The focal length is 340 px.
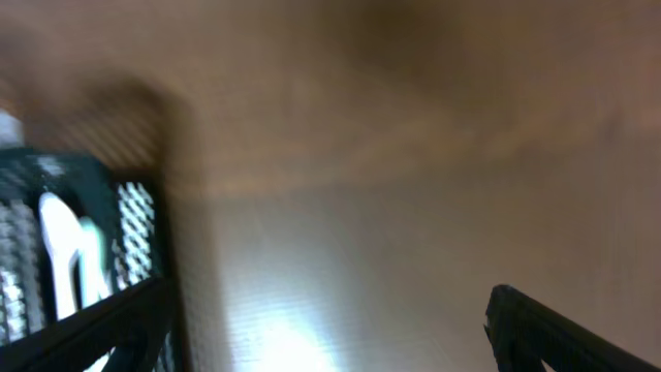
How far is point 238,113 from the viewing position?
0.281 meters

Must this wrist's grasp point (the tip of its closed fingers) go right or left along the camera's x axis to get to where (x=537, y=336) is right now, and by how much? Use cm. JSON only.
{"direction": "right", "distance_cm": 4.7}

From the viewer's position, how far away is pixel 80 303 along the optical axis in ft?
0.913

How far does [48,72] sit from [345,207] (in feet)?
0.927

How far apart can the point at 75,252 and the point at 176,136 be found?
0.128 metres

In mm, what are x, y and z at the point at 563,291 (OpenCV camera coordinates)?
(192, 87, 270)

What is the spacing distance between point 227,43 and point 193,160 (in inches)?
4.02

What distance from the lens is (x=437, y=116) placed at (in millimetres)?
272

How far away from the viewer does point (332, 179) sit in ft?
0.912

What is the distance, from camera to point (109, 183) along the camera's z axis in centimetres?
20.8

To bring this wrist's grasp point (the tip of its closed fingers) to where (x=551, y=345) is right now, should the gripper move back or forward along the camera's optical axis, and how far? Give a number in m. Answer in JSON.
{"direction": "back", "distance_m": 0.026}

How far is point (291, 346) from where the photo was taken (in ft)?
0.931

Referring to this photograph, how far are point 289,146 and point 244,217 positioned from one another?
0.234ft

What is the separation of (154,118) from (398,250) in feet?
0.768

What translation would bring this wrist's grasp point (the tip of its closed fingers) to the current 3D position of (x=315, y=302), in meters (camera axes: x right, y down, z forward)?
(-0.010, 0.064, 0.187)

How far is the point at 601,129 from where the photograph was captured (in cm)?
26.6

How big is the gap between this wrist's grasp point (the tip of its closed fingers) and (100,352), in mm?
53

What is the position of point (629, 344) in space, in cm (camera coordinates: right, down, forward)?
(24.3, 12.9, 26.8)

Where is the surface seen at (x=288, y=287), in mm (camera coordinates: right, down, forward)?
(-33, 87, 282)

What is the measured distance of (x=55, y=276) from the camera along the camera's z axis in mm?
279

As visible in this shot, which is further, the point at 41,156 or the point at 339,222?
the point at 339,222

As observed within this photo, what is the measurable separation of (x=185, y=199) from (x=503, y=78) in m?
0.282

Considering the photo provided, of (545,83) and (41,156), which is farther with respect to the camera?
(545,83)

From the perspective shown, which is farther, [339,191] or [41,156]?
[339,191]

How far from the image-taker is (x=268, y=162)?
280 millimetres
